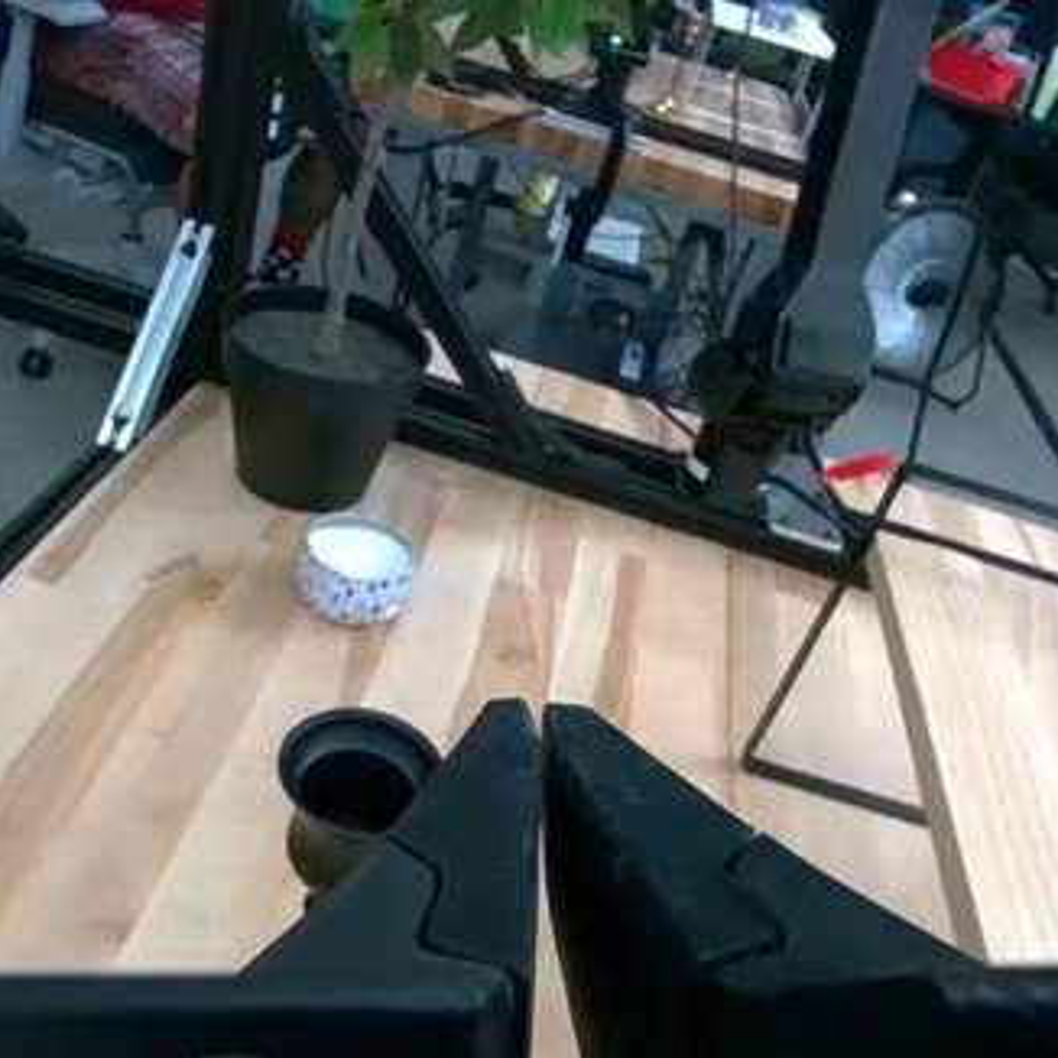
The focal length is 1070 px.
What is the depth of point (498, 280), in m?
2.77
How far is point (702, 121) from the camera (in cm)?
163.4
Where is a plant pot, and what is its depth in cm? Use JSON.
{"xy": [316, 404], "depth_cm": 56.8}
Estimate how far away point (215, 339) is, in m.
0.69
